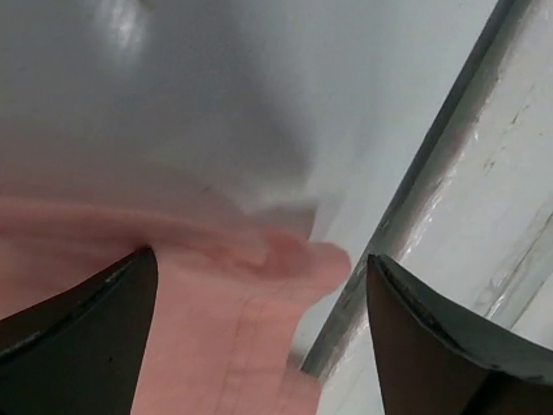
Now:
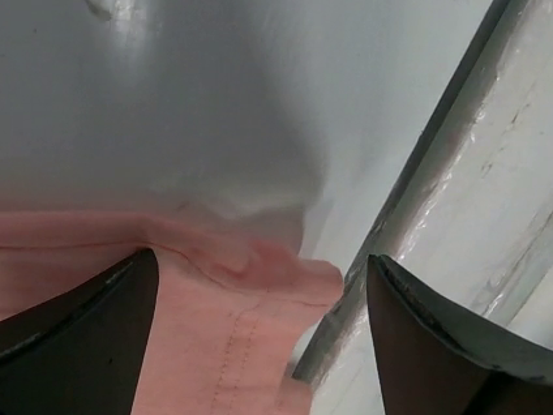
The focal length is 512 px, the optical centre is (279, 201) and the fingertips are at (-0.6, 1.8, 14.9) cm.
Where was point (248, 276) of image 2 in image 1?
[249, 265]
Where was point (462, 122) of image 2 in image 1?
[466, 121]
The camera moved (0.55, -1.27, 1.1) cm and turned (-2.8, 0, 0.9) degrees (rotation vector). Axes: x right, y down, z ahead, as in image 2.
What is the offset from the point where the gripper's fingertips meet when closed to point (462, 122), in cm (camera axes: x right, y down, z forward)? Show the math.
Match in image 1: (466, 121)
Lens distortion: small
Without the rotation = (466, 121) rotated by (2.8, 0, -0.9) degrees = (466, 92)
Parallax in y = 92 - 122 = -30 px
Pixels from centre = 92 - 201 = -109 px
Depth = (focal length * move down - pixels from centre * move ahead) / parallax = (512 * (-1.27) - (-109) * 1.1) / (-30) = (-650.24 - (-119.9)) / (-30) = -530.34 / (-30) = 17.7 cm
Right of the camera = (x - centre x) * depth / focal length = (462 - 279) * 17.7 / 512 = 6.3 cm
Down from the camera = (y - centre y) * depth / focal length = (122 - 201) * 17.7 / 512 = -2.7 cm
Offset = (right, down, depth) - fingertips = (6.3, -2.7, 17.7) - (-0.6, 1.8, 14.9) = (6.9, -4.5, 2.8) cm
Is that point where the fingertips would close? no
